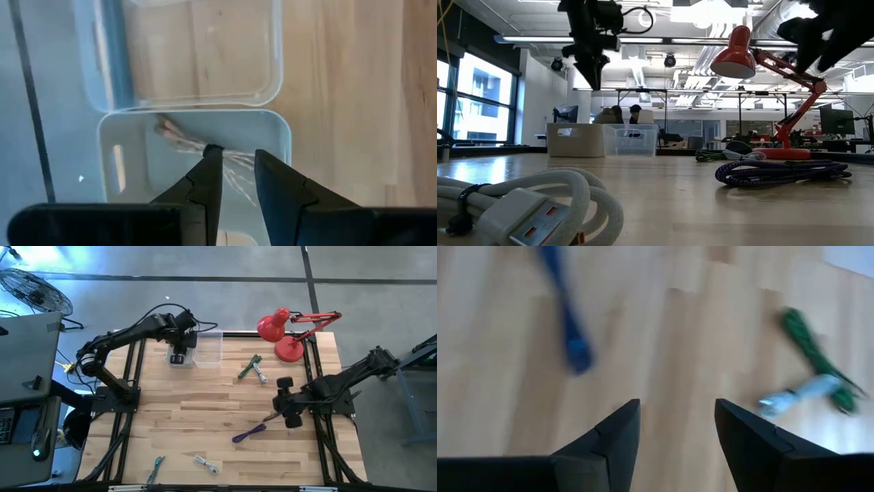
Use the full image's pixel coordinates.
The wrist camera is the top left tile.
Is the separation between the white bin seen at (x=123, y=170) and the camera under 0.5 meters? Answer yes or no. yes
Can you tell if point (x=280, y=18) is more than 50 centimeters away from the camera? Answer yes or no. no
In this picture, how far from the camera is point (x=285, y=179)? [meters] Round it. ~0.07 meters
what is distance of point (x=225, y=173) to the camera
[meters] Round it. ~0.29 meters
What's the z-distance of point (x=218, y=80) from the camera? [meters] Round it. ~0.28 meters
